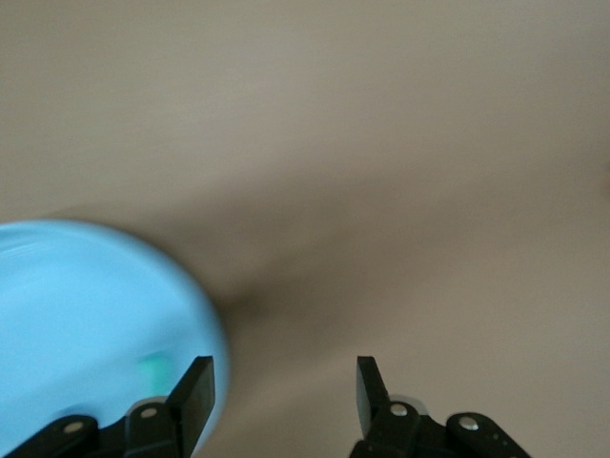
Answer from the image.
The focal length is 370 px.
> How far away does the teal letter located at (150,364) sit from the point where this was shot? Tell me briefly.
Depth: 25.2cm.
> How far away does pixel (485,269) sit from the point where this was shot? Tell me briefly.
Depth: 29.0cm.
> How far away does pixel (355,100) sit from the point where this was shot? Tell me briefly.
Depth: 24.7cm.
